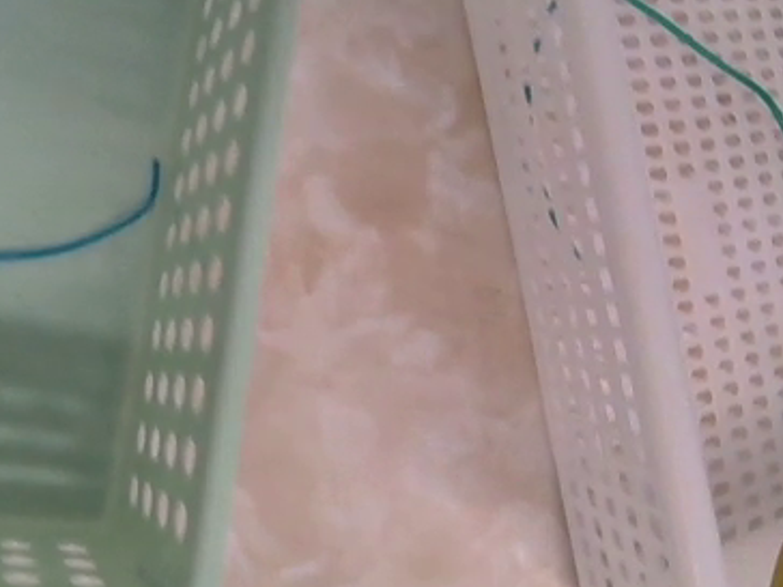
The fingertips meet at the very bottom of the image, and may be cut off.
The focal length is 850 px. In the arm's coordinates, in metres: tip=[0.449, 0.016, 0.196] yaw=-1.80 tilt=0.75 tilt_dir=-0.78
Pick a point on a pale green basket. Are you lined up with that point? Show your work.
Pale green basket: pixel (222, 381)
Where the gripper would land if lowered vertically: (86, 457)
Offset right in the image ~ 0.015 m
Offset up in the image ~ 0.022 m
Image right, in the arm's axes = (cos(yaw), sin(yaw)) = (cos(-1.80), sin(-1.80)) = (-0.227, -0.974)
Image up, in the arm's axes = (-sin(yaw), cos(yaw)) = (0.974, -0.227)
Move = offset right * image right + offset up * image up = 0.015 * (-0.227, -0.974) + 0.022 * (0.974, -0.227) = (0.018, -0.020) m
Target = tip + move = (0.449, 0.016) + (0.018, -0.020) = (0.467, -0.004) m
Distance to move = sqrt(0.018**2 + (-0.020)**2) = 0.027 m
Lined up (within 0.02 m)? 0.027 >= 0.02, so no
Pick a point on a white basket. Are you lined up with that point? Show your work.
White basket: pixel (577, 381)
Where the gripper would land if lowered vertically: (86, 457)
Offset right in the image ~ 0.147 m
Offset up in the image ~ 0.025 m
Image right, in the arm's axes = (cos(yaw), sin(yaw)) = (cos(-1.80), sin(-1.80)) = (-0.227, -0.974)
Image up, in the arm's axes = (-sin(yaw), cos(yaw)) = (0.974, -0.227)
Move = offset right * image right + offset up * image up = 0.147 * (-0.227, -0.974) + 0.025 * (0.974, -0.227) = (-0.009, -0.149) m
Target = tip + move = (0.449, 0.016) + (-0.009, -0.149) = (0.440, -0.133) m
Distance to move = sqrt((-0.009)**2 + (-0.149)**2) = 0.149 m
Lined up (within 0.02 m)? 0.149 >= 0.02, so no
